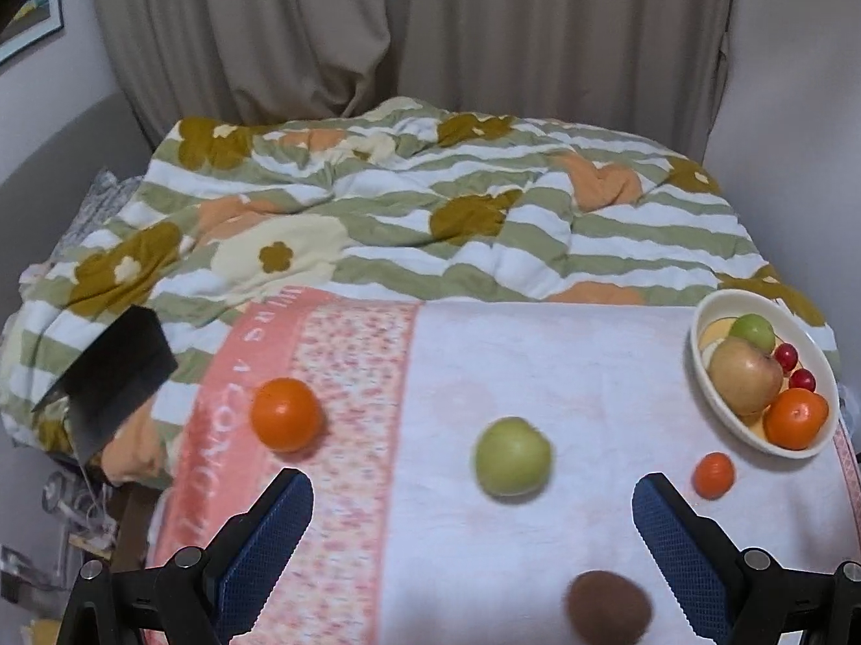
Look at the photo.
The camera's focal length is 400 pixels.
Hey, how wide's the green apple?
Answer: About 5.4 centimetres
Who's closer to the camera, the striped flowered duvet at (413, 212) or the brown kiwi?
Answer: The brown kiwi
Straight-line distance, the green apple at (514, 457) to the striped flowered duvet?
Answer: About 62.7 centimetres
